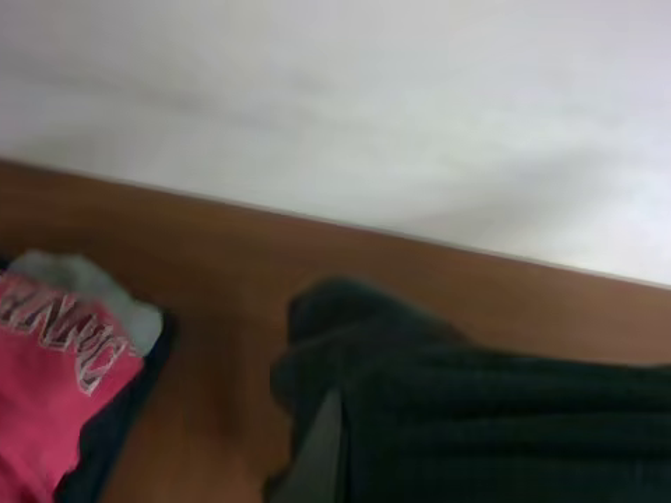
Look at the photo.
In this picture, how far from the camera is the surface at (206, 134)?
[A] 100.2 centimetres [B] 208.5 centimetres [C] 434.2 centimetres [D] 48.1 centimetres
[D]

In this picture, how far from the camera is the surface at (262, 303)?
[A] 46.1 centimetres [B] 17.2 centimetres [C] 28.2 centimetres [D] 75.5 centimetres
[A]

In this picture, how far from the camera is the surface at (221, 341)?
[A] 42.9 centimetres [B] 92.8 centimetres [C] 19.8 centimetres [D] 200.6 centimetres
[A]

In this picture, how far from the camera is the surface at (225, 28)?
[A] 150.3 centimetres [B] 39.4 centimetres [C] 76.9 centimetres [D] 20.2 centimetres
[B]

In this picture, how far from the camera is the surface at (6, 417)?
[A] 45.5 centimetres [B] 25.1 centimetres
[B]

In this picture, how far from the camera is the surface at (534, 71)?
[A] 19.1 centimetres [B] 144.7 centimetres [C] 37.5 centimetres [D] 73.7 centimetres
[C]

